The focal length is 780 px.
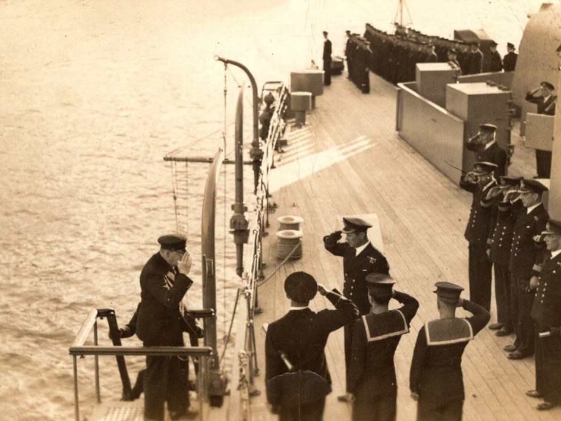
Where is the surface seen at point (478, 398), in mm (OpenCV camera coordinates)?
(1471, 1401, 5818)

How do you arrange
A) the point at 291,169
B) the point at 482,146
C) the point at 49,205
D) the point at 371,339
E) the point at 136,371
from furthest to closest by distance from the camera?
the point at 49,205, the point at 136,371, the point at 291,169, the point at 482,146, the point at 371,339

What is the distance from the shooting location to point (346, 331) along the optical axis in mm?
6134

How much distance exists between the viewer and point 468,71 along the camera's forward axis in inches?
678

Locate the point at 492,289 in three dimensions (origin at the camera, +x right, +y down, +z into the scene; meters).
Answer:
(2.13, 0.79, 7.85)

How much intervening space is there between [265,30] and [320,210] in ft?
59.5

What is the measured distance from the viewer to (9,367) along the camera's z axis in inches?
896

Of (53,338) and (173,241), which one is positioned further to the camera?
(53,338)

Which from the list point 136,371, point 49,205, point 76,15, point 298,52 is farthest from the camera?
point 76,15

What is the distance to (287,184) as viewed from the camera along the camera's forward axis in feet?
40.6

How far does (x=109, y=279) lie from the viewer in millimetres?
27027

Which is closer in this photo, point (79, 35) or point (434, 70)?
point (434, 70)

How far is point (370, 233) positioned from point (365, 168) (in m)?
5.14

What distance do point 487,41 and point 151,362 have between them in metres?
16.6

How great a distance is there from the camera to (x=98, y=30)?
41.8 metres

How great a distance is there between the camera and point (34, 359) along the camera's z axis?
23.0 metres

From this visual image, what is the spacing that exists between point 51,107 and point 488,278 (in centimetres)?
3670

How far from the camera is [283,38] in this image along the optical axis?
1132 inches

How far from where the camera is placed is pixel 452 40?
18872mm

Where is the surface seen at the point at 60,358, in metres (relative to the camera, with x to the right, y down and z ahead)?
(-6.40, 4.32, 22.83)

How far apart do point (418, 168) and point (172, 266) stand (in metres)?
7.66

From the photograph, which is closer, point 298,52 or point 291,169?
point 291,169

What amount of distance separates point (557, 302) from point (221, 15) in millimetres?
25360
